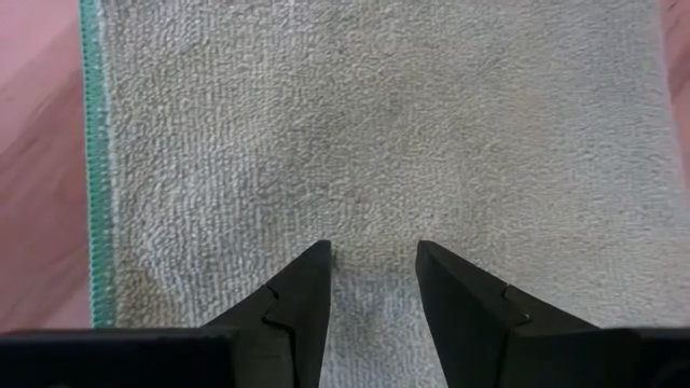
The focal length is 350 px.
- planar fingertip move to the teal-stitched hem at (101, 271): left 8.4 cm, down 0.1 cm
